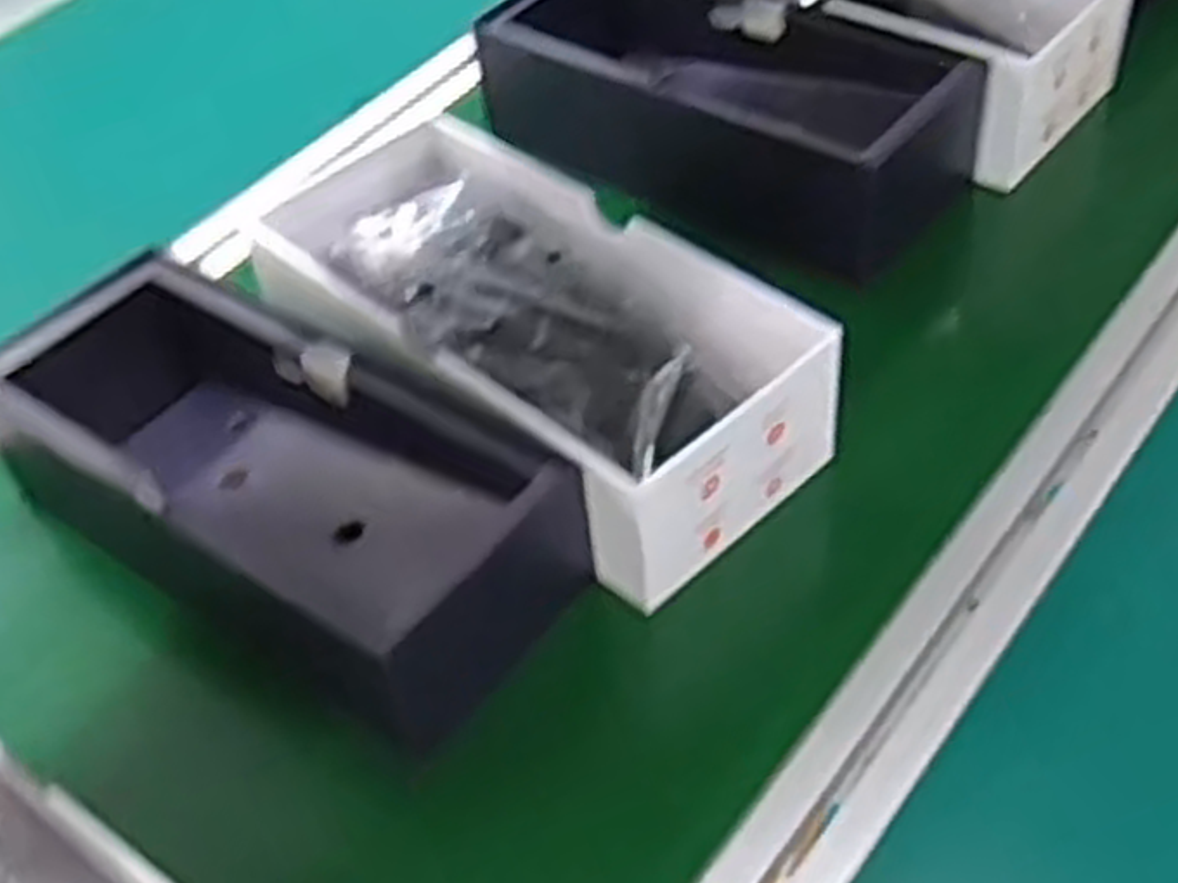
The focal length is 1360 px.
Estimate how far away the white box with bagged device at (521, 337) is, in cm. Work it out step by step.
Endpoints: (360, 153), (778, 510)
True size ≈ 24.5 cm
Apparent size = sqrt((778 - 360)^2 + (510 - 153)^2) = 550 px
Distance = focal length * true size / apparent size = 1360 * 24.5 / 550 = 60.6 cm
